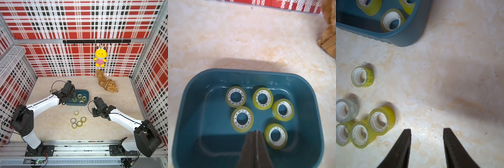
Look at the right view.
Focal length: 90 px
Operator: Is the single roll seen at [362, 76] sitting left or right of the fingertips? Reply in plain English.
Robot: To bring the tool in line with the single roll seen at [362, 76], nudge it left.
Operator: Tell me how much farther the gripper must advance to line up with the single roll seen at [362, 76]. Reply in plain English.
Robot: Looking down the gripper's axis, the fingertips are behind the single roll seen at [362, 76] by 130 mm.
Operator: Where does the single roll seen at [362, 76] lie vertically with respect to the gripper's line of approach, according to the wrist camera? Reply in plain English.
Robot: Viewed through the wrist-mounted camera, the single roll seen at [362, 76] is displaced vertically from the gripper's boresight by 6 mm up.
